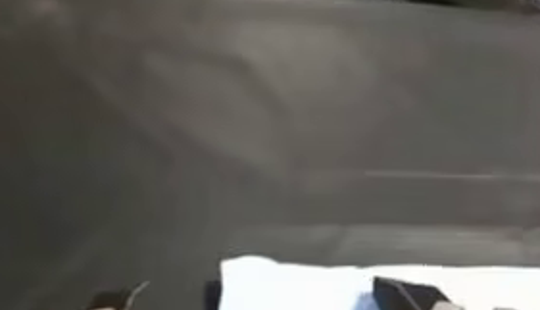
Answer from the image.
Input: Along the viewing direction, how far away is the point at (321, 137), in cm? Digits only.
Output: 30.4
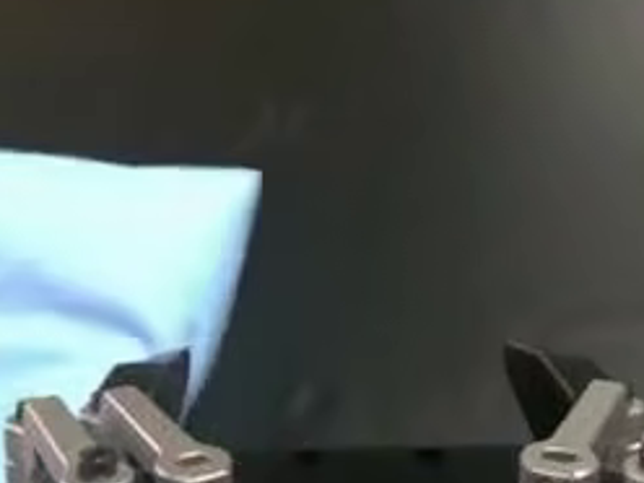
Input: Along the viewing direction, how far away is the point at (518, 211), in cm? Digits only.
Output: 36.3
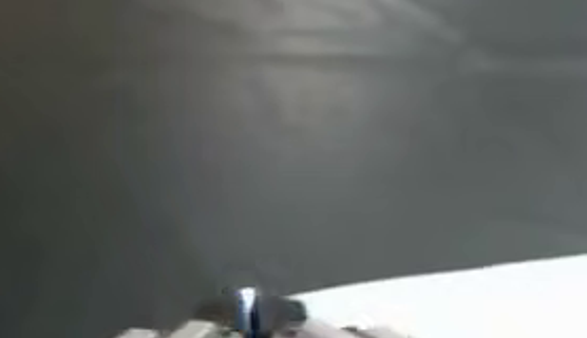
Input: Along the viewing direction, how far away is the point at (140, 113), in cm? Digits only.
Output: 30.1
